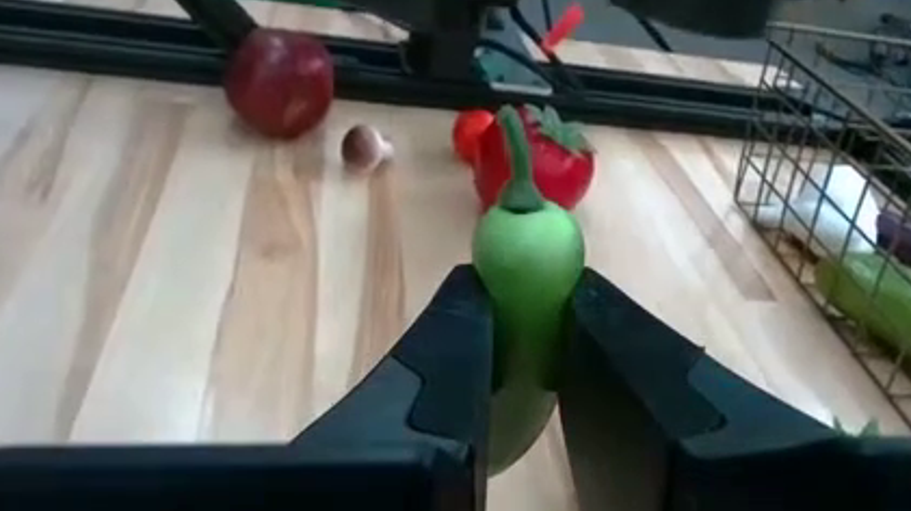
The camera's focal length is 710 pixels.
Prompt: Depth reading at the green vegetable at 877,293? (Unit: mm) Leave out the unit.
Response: 374

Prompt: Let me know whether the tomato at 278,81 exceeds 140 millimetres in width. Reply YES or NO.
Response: NO

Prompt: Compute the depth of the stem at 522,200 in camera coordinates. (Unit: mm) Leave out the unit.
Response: 95

